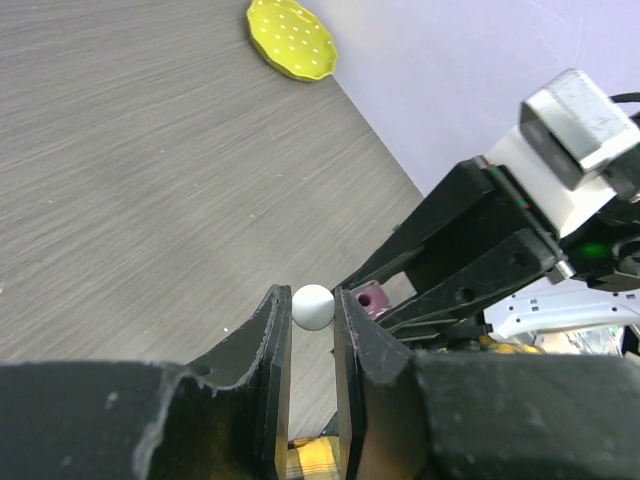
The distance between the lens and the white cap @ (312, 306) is 15.2 cm.
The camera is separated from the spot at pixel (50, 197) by 44.4 cm.
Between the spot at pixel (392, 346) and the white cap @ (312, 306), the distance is 6.9 cm.
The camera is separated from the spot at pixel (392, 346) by 8.5 cm.
